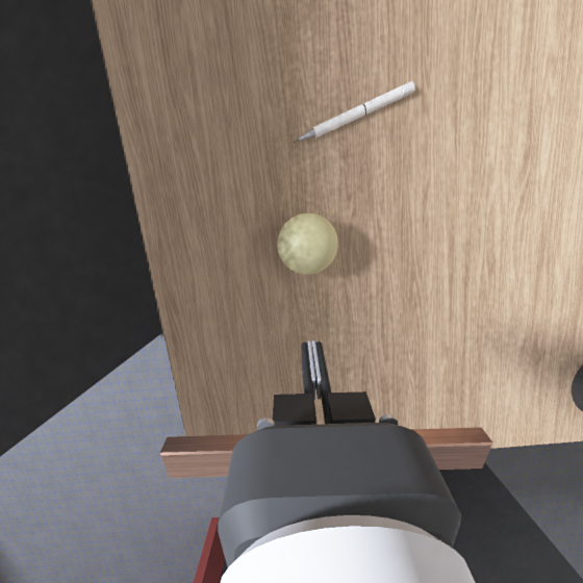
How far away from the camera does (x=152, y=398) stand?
3.298 feet

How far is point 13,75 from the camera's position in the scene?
0.51 m

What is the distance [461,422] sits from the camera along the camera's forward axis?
1.065 ft

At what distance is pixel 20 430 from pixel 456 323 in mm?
697

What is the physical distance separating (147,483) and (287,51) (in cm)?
143.6

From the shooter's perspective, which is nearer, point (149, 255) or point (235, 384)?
point (149, 255)

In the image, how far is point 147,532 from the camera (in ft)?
3.75

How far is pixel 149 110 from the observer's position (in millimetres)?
254

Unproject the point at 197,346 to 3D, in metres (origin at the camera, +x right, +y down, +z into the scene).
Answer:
(-0.108, 0.063, 0.306)

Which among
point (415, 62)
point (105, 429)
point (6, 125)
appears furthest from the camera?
point (105, 429)

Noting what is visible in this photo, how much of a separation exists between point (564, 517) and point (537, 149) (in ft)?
5.40

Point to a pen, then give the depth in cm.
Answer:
(359, 111), 24.5 cm

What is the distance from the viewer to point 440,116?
254 mm

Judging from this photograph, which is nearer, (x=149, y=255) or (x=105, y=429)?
(x=149, y=255)

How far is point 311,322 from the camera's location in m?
0.30

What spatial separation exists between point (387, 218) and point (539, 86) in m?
0.18

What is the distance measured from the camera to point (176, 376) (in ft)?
1.03

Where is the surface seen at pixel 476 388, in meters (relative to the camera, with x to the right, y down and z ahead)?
(0.218, 0.115, 0.315)

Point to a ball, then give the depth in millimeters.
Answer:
(307, 244), 224 millimeters
